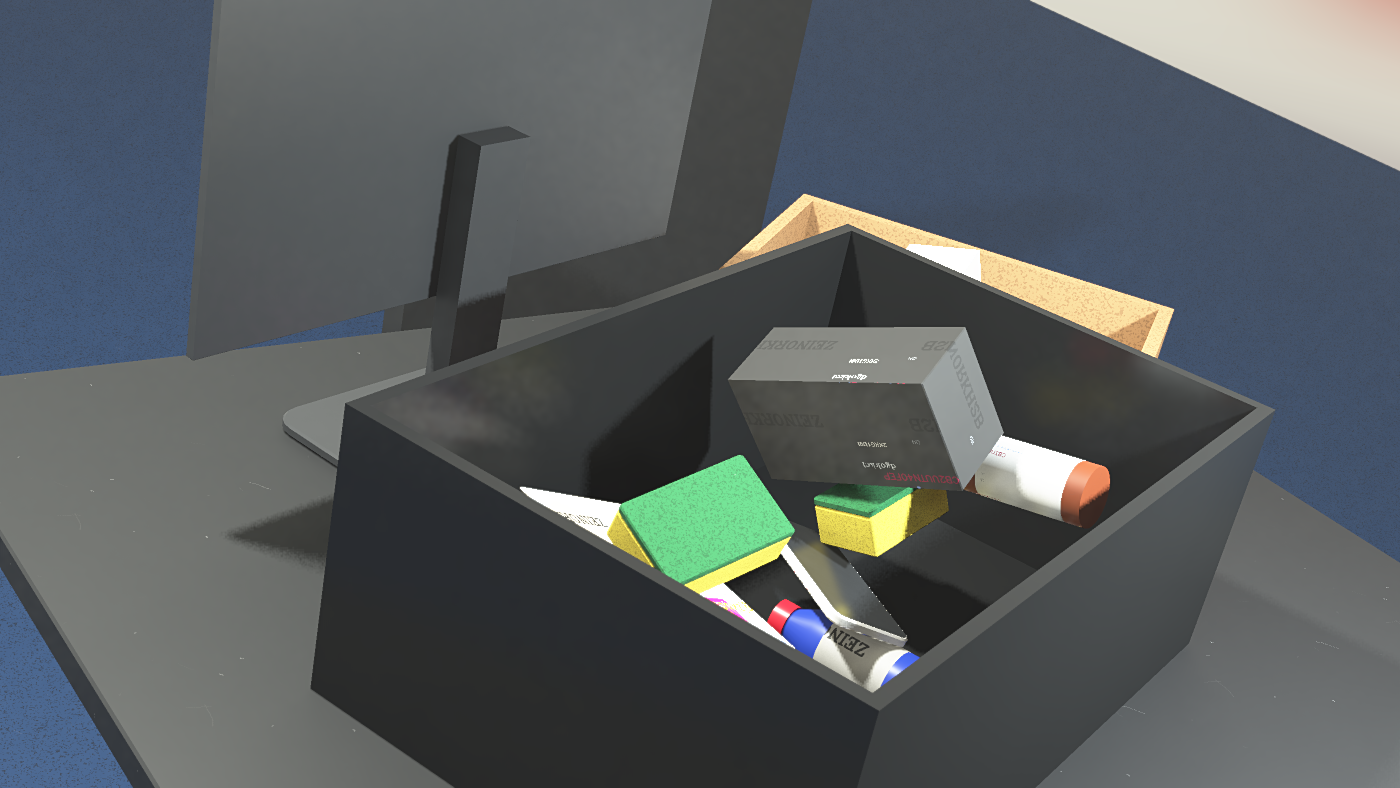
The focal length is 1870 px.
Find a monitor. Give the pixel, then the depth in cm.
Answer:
(425, 162), 144.9 cm

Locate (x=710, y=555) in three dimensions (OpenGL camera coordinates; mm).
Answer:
(7, -104, -1199)

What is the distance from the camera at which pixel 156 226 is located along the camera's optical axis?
3838mm

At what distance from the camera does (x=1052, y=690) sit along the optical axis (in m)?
1.250

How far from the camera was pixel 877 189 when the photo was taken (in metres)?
4.915

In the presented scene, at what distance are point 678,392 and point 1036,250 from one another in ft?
11.089

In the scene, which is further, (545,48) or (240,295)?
(545,48)

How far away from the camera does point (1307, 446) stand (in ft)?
13.018

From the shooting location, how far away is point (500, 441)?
1.307 m

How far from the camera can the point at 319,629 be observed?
1241mm

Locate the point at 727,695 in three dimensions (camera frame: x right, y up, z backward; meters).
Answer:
(0.015, -0.168, -1.042)

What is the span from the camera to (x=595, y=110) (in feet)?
5.198

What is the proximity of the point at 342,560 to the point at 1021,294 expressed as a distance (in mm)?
931

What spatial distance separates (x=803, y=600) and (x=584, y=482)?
20.3 cm

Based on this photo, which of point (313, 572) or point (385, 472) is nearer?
point (385, 472)

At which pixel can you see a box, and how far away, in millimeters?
(868, 406), 1355 millimeters

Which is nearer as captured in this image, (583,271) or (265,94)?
(265,94)

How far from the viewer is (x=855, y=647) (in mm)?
1348

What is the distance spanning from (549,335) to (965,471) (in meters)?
0.317
